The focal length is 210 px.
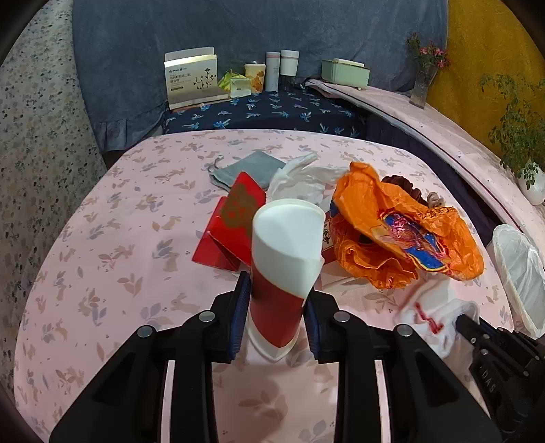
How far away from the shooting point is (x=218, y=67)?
2.260 feet

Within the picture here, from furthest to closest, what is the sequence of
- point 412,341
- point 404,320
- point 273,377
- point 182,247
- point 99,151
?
point 99,151, point 182,247, point 404,320, point 273,377, point 412,341

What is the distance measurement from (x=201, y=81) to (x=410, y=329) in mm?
914

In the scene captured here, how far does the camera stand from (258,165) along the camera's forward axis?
11.36 inches

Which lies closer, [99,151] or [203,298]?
[203,298]

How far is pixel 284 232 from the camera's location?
10.1cm

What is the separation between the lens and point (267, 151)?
0.333m

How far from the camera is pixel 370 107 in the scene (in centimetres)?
58.6

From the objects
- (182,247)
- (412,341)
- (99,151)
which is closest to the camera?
(412,341)

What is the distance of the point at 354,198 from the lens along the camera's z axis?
0.430 feet

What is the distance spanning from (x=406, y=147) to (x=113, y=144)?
112.3cm

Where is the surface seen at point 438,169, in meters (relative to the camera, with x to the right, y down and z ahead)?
(0.544, -0.170, 0.520)

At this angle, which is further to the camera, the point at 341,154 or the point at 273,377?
the point at 341,154

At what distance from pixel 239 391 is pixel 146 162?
380 mm

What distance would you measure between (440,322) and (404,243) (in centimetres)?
10.9

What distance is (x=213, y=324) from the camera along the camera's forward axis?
7.2cm

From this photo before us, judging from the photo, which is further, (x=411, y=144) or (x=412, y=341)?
(x=411, y=144)

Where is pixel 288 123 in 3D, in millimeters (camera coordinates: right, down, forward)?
(49, -298, 594)

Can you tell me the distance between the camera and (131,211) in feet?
0.783

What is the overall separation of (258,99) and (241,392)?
825mm

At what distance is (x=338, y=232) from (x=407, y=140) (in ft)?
2.322

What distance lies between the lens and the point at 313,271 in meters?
0.093

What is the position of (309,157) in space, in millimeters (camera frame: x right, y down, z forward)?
(38, -67, 211)
